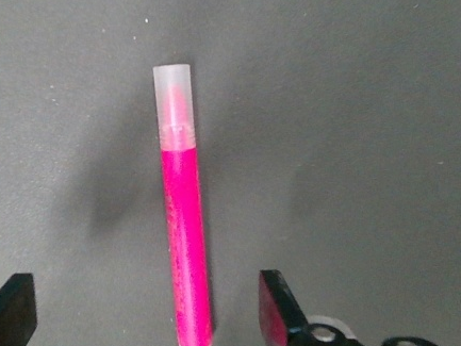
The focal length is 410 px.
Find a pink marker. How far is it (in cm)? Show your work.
Position in the image: (173, 79)
Opposite edges: (166, 214), (200, 211)
Size in the image = √((200 - 166)² + (214 - 211)²) = 34 px
Real size ≈ 1.5 cm
Distance from the camera = focal length · real size / size in the image = 410 · 1.5 / 34 = 18.1 cm
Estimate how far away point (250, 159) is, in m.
0.190
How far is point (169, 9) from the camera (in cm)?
18.0
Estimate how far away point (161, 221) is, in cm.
19.2
